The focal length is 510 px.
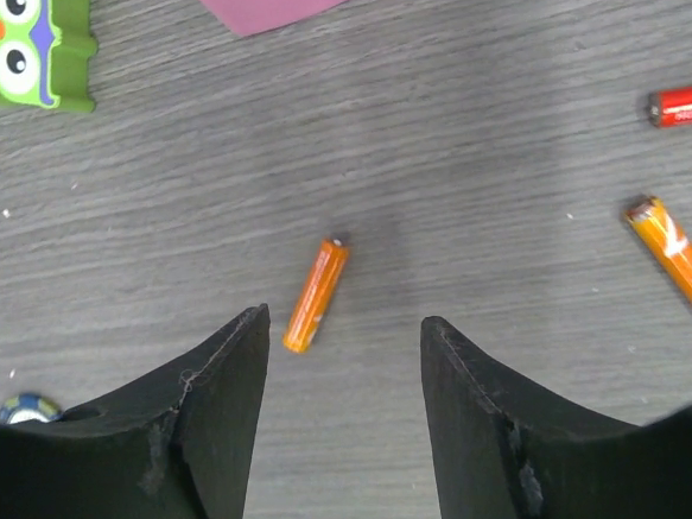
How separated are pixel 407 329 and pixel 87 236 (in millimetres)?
133

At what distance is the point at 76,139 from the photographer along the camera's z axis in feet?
0.654

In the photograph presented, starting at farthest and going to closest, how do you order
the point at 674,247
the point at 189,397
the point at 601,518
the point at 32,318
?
the point at 32,318, the point at 674,247, the point at 189,397, the point at 601,518

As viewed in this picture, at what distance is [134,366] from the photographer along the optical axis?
0.214 metres

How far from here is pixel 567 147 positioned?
161 mm

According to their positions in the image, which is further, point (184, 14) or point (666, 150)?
point (184, 14)

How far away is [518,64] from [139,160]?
138mm

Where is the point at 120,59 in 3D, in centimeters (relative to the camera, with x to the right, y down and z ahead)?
(-8.3, -7.3, 18.9)

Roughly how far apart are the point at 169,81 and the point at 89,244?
7.3cm

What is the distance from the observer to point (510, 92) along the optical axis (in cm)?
16.1

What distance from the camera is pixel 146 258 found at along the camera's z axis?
202 mm

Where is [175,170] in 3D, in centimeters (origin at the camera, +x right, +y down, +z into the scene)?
(-6.4, -3.3, 19.2)

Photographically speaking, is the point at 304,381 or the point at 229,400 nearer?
the point at 229,400

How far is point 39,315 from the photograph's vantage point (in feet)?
0.721

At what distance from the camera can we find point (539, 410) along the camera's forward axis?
0.261 feet

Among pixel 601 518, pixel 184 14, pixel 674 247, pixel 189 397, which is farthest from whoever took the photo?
pixel 184 14

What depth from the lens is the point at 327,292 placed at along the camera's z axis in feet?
0.596

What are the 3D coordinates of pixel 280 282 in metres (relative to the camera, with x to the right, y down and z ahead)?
(-0.024, 0.008, 0.191)

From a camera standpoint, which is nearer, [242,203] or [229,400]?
[229,400]

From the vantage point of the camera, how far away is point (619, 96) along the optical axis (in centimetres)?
15.5

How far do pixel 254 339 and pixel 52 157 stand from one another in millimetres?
135

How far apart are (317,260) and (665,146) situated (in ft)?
0.379

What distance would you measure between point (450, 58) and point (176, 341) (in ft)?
0.482
